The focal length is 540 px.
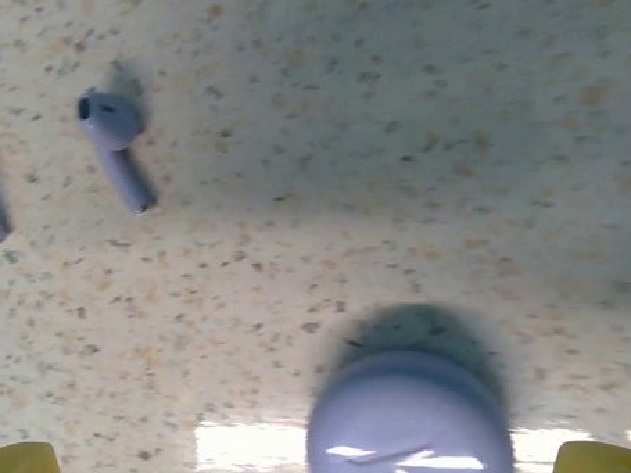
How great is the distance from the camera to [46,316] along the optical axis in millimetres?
164

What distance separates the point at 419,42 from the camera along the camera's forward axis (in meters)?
0.126

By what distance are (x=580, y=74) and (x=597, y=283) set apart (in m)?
0.046

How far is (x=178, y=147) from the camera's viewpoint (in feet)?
0.474

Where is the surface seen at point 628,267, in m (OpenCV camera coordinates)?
(0.069, 0.007, 0.121)

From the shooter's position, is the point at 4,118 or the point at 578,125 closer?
the point at 578,125

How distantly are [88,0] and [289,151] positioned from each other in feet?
0.225

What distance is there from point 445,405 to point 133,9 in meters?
0.125

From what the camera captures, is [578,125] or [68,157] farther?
[68,157]

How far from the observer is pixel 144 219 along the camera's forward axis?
150mm

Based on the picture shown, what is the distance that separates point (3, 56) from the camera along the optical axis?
0.506 feet

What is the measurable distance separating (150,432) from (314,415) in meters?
0.059

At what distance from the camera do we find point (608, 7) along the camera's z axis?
116mm

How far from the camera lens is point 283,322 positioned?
14.4 cm

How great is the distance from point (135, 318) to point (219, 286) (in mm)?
30

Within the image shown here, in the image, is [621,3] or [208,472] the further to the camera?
[208,472]

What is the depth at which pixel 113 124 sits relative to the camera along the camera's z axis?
13.6 cm

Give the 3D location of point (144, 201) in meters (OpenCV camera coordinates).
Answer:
(-0.046, -0.009, 0.145)

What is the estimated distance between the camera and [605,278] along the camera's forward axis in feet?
0.402

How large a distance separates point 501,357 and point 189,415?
0.291 feet

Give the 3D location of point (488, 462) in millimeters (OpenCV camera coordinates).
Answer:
(38, 50, 118)
